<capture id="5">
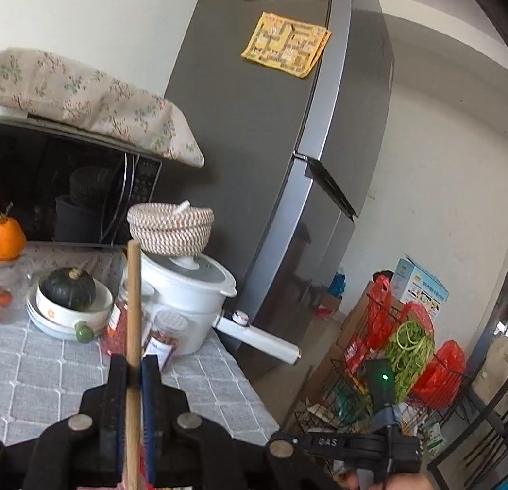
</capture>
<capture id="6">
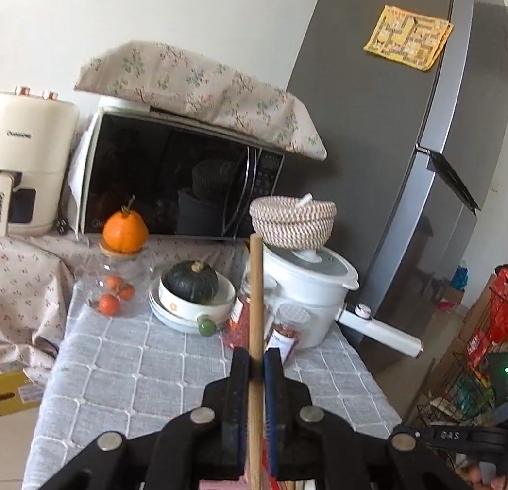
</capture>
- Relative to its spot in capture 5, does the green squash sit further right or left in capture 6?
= right
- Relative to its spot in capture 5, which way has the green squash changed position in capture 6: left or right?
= right
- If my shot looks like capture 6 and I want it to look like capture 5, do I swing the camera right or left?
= right
